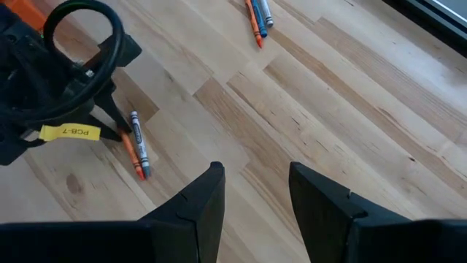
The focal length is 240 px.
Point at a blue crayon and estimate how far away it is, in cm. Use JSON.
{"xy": [263, 32], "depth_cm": 32.2}
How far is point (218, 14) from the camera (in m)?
0.34
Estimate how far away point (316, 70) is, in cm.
31.1
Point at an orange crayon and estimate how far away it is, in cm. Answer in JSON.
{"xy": [250, 11], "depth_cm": 33.0}
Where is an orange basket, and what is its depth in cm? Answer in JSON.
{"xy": [26, 12], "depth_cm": 33.7}
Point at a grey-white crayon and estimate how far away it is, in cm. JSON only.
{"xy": [135, 120], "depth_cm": 31.7}
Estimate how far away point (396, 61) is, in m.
0.30
